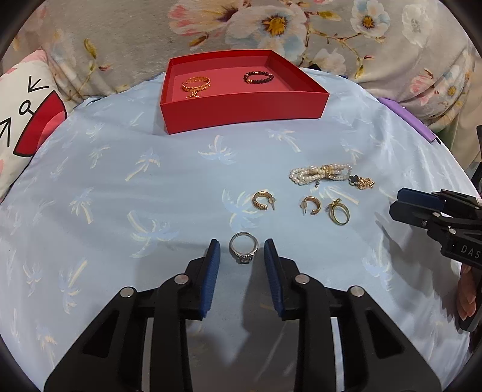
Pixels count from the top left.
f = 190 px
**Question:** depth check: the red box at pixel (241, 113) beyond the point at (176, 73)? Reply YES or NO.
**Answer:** NO

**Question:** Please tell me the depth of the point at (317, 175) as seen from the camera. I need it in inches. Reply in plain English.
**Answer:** From where the picture was taken, the point at (317, 175) is about 6.9 inches away.

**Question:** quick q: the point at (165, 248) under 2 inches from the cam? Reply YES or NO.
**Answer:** NO

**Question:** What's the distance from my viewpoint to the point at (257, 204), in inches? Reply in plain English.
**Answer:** The distance between the lens and the point at (257, 204) is 6.0 inches.

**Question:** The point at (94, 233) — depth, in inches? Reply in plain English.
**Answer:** The depth at the point at (94, 233) is 5.0 inches.

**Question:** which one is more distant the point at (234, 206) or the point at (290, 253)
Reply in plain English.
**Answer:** Between the point at (234, 206) and the point at (290, 253), the object deeper in the scene is the point at (234, 206).

